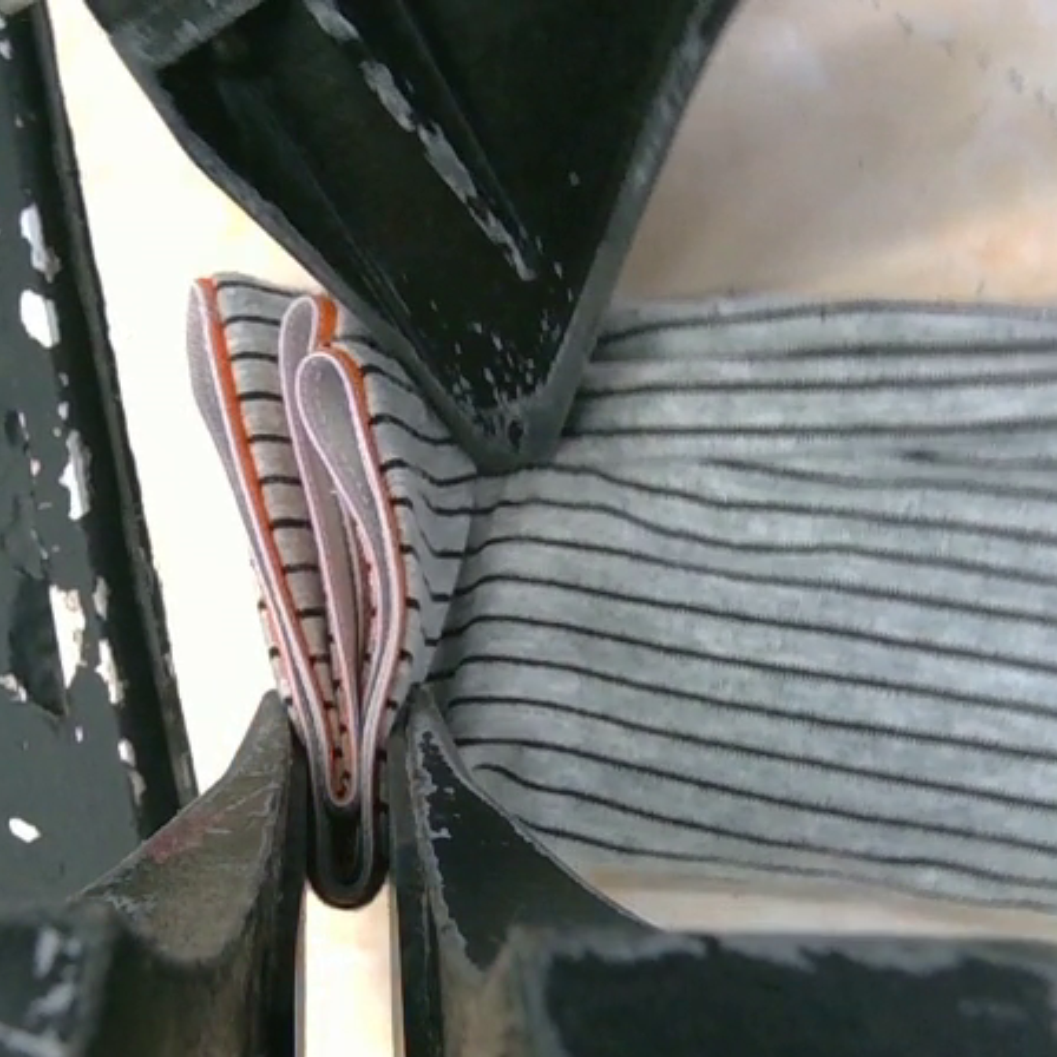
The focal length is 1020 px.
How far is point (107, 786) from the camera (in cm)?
17.9
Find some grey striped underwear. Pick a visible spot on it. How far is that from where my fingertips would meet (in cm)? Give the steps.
Where the fingertips would meet: pixel (360, 714), depth ≈ 14.9 cm
Grey striped underwear: pixel (911, 614), depth ≈ 15.3 cm
Forward = object depth - fingertip depth = 15.3 - 14.9 = 0.4 cm
Right of the fingertips ≈ 8.3 cm
Down from the fingertips ≈ -1.4 cm
Distance = sqrt(forward^2 + right^2 + down^2) = sqrt(0.4^2 + 8.3^2 + (-1.4)^2) = 8.4 cm
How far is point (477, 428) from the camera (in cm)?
15.2
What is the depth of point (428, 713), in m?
0.133
